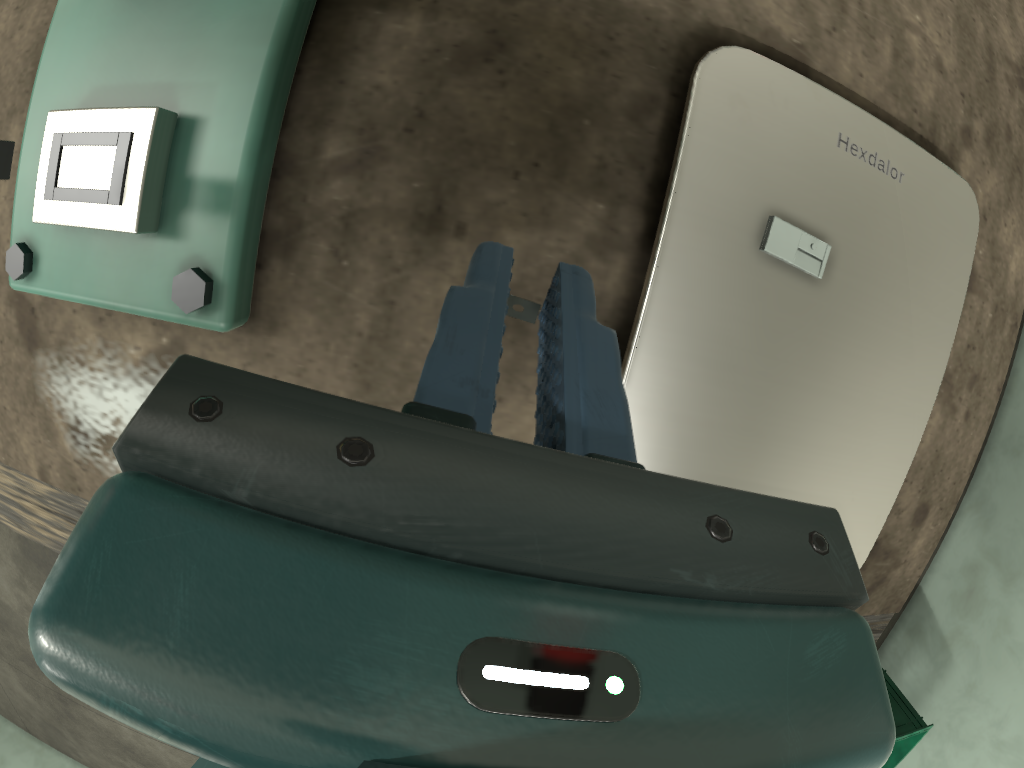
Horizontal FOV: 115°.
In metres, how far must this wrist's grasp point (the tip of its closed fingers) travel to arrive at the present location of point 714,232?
0.07

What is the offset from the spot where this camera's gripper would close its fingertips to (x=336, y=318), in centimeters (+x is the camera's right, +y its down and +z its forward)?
(-7.0, 0.6, 3.4)

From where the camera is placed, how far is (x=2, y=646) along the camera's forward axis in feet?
3.86

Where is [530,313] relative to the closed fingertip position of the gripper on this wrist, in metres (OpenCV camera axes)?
(0.001, 0.009, 0.006)

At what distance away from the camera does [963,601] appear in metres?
1.06

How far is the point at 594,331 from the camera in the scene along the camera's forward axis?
0.12 metres

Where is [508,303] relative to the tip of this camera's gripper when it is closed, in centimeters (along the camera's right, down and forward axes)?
(-0.6, 0.6, 0.5)

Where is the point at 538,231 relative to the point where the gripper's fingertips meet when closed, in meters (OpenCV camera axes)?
(0.005, -0.025, 0.029)

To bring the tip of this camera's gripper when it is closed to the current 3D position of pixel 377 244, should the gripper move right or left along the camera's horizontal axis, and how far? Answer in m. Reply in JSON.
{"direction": "left", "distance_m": 0.053}

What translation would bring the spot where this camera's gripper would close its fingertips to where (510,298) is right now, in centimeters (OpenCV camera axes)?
(-0.5, 0.4, 0.5)

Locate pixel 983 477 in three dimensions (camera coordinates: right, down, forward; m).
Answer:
(1.500, 0.297, 1.117)

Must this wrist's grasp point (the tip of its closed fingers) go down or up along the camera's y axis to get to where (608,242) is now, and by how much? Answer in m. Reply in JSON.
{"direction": "up", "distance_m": 0.022}

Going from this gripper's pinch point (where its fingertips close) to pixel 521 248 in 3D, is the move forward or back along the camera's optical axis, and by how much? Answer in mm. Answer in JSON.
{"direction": "forward", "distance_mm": 31}

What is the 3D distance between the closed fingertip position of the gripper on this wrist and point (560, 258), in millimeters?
38

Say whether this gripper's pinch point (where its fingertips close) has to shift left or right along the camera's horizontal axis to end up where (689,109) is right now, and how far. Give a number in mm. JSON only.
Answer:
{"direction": "right", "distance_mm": 57}

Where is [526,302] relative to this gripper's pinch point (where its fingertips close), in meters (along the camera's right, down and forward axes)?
(0.000, 0.005, 0.005)

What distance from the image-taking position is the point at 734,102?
0.15 m
